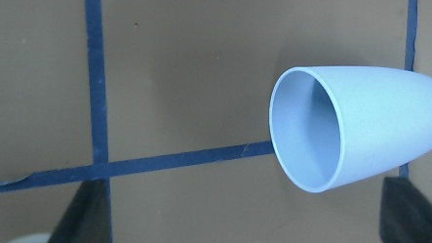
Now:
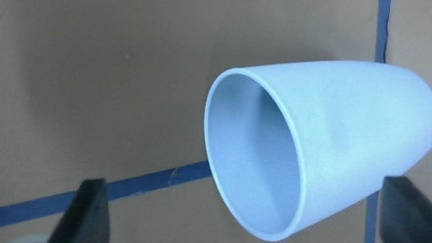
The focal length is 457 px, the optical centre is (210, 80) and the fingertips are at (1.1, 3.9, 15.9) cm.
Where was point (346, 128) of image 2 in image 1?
[378, 115]
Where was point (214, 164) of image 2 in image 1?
[277, 140]
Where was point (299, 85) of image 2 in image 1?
[344, 82]
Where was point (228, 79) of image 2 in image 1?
[290, 75]
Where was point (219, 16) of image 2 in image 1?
[285, 31]
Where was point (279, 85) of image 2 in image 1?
[329, 80]
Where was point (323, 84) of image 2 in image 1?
[362, 82]
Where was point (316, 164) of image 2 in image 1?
[353, 140]
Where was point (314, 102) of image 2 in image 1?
[354, 95]
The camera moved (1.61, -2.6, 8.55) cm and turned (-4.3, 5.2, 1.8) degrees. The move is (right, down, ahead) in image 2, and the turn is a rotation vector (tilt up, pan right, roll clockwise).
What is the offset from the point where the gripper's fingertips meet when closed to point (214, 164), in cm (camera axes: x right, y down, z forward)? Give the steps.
In image 1: (277, 140)
Lens distortion: small
Corrected for the turn = (277, 140) rotated by (4.3, -5.2, -1.8) degrees = (236, 104)
Parallax in y = 104 − 164 = -60 px
Pixels from centre = 104 − 80 = 24 px
Depth = (focal length × move down − pixels from centre × move ahead) / parallax = (457 × (-2.6) − 24 × 8.55) / (-60) = (-1188.2 − 205.2) / (-60) = -1393.4 / (-60) = 23.2 cm
Right of the camera = (x − centre x) × depth / focal length = (214 − 210) × 23.2 / 457 = 0.2 cm
Down from the camera = (y − centre y) × depth / focal length = (164 − 80) × 23.2 / 457 = 4.3 cm
Offset = (right, down, depth) − fingertips = (0.2, 4.3, 23.2) − (1.1, 3.9, 15.9) = (-0.9, 0.4, 7.3) cm
Would the fingertips close on that exact spot? no
